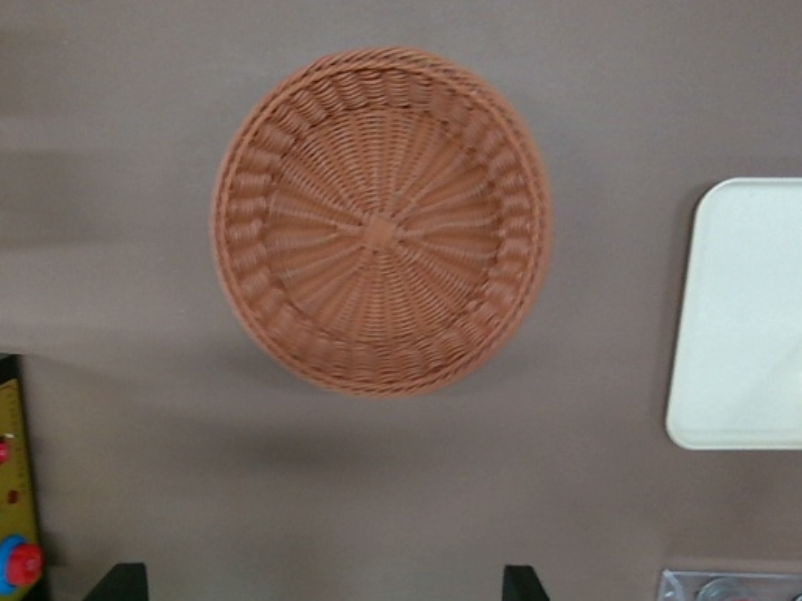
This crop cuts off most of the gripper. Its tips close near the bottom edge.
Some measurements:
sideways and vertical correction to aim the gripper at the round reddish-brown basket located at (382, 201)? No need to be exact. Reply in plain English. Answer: Before approaching the round reddish-brown basket, the arm must first move 2 centimetres right and 15 centimetres up.
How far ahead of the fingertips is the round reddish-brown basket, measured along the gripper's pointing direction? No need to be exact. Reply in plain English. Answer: The remaining forward travel before the fingers are even with the round reddish-brown basket is 42 centimetres.
